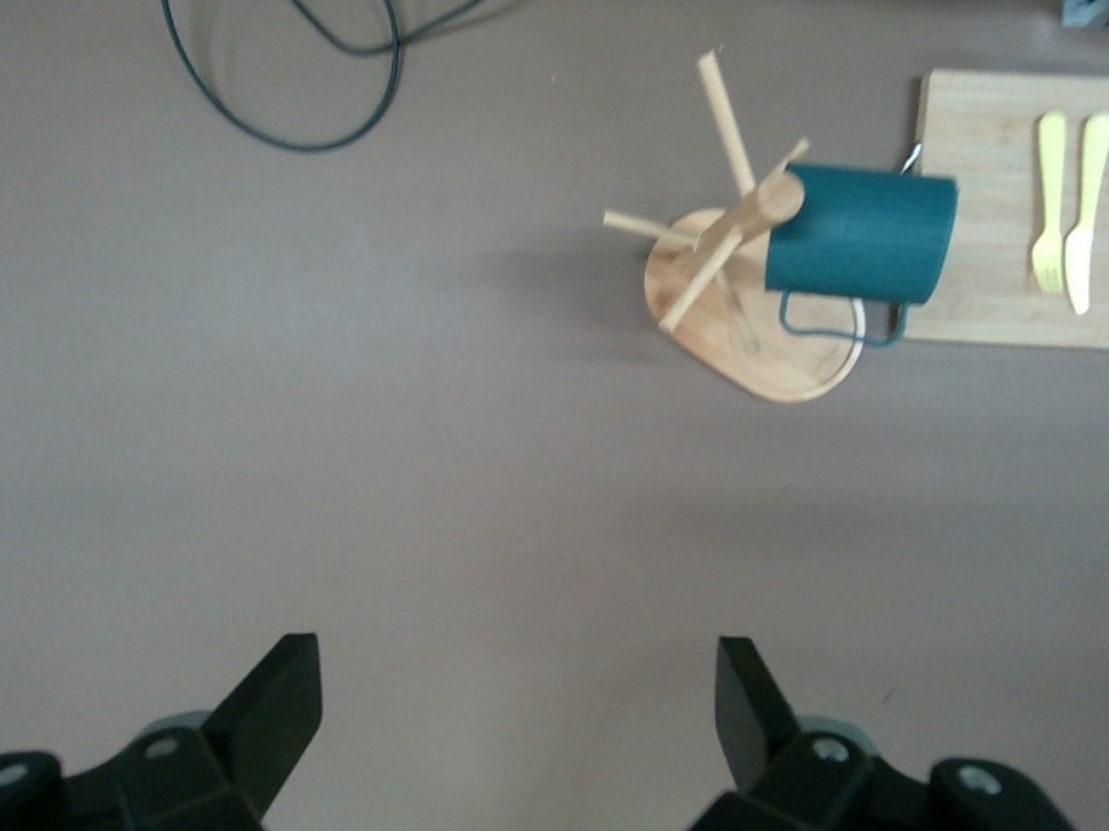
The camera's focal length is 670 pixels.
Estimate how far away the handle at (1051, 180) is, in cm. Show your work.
True size ≈ 10.2 cm
Edge pixels: (1051, 111), (1051, 227)
Size in the image = 227 − 111 = 116 px
Depth = focal length × true size / size in the image = 670 × 10.2 / 116 = 58.9 cm
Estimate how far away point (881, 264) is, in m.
0.39
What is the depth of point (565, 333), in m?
0.65
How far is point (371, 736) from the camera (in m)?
0.69
